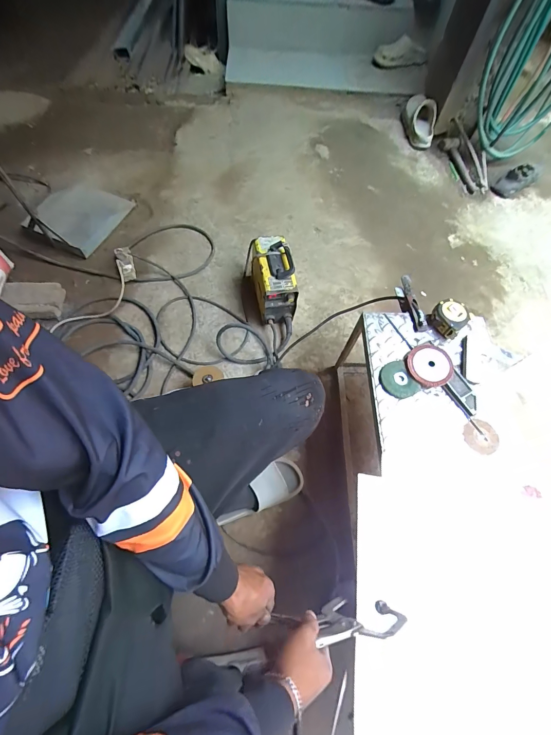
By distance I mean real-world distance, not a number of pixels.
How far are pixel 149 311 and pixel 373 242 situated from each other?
2.951ft

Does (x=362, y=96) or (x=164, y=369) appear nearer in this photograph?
(x=164, y=369)

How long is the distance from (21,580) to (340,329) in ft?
3.402

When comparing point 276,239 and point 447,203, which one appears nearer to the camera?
point 276,239

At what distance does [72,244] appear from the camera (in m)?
1.124

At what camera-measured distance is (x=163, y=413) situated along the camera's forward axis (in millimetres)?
425

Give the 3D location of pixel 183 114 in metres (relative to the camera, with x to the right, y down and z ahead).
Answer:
(-0.432, -1.183, 1.547)

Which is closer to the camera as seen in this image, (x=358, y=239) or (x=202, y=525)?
(x=202, y=525)

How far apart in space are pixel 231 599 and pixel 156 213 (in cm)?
126.5

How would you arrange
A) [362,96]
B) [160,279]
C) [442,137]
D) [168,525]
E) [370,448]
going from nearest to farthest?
1. [168,525]
2. [370,448]
3. [160,279]
4. [442,137]
5. [362,96]

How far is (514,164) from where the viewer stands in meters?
1.694

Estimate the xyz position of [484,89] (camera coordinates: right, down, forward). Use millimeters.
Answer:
(890, -1183, 1406)

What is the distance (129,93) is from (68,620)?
1.972 meters

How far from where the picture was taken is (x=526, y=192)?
62.13 inches

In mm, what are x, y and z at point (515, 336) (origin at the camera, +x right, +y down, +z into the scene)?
(878, -112, 1206)

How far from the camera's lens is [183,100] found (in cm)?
142.9

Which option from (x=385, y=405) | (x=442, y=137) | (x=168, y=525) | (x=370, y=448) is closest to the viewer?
(x=168, y=525)

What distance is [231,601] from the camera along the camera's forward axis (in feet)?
1.399

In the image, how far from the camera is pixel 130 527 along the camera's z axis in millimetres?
341

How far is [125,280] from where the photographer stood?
109.8 cm

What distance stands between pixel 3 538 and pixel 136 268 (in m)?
1.040

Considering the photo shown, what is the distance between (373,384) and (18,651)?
64.9 cm

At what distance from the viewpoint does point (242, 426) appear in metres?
0.435
